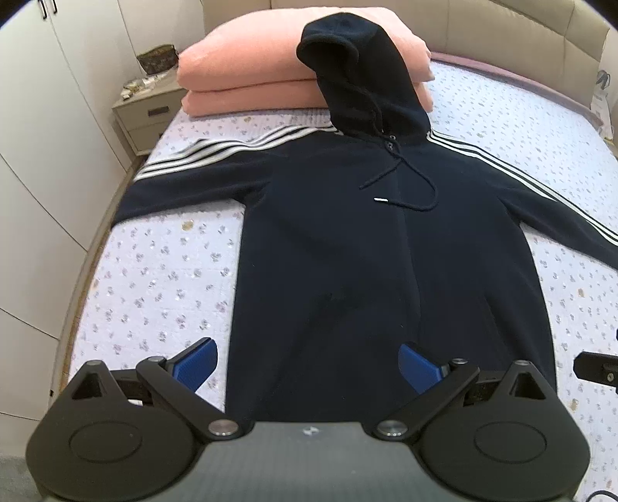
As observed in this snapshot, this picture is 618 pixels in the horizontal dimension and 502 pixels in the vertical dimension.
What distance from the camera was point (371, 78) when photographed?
0.472 m

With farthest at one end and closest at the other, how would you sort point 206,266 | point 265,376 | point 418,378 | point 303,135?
point 303,135 → point 206,266 → point 265,376 → point 418,378

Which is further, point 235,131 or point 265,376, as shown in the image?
point 235,131

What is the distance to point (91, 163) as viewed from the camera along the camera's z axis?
0.992 m

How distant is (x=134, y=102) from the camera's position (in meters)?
0.969

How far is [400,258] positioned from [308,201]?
16.5 centimetres

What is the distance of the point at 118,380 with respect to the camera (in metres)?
0.076

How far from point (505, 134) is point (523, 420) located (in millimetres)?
807

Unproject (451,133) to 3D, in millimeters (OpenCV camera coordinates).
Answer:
(336, -309, 556)

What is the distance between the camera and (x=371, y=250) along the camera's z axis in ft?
1.288

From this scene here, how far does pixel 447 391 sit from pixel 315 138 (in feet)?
1.757

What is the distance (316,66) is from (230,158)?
253 mm

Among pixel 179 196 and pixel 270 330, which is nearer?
pixel 270 330

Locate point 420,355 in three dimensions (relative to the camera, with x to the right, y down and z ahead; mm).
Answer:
(46, 37, 107)

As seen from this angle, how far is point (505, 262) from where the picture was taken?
0.363 m

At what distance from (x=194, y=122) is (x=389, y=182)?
1.605 feet

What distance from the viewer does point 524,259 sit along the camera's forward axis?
14.35 inches

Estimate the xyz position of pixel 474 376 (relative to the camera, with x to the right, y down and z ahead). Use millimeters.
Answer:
(56, 37, 79)

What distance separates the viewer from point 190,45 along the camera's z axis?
3.355ft

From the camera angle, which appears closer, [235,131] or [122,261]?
[122,261]

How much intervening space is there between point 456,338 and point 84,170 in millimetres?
1457

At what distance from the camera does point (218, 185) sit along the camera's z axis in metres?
0.477

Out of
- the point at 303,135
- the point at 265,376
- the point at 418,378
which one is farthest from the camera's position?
the point at 303,135
